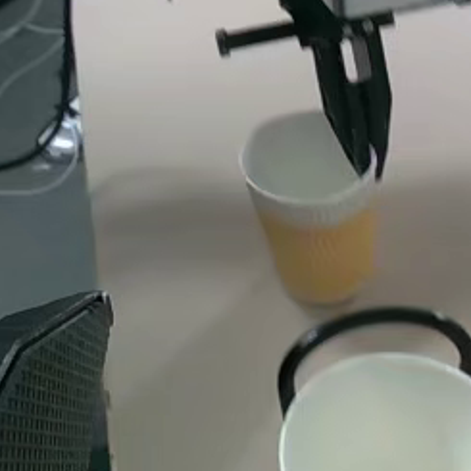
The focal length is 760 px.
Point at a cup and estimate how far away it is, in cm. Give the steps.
Pixel: (304, 241)
Opposite edges: (291, 114), (352, 296)
Apparent size = √((352 − 291)² + (296 − 114)²) = 192 px
Physical size ≈ 10.4 cm
Depth = focal length × physical size / apparent size = 760 × 10.4 / 192 = 41.2 cm
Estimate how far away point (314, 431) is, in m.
0.281
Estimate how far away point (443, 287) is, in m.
0.419
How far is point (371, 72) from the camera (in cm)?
35.0
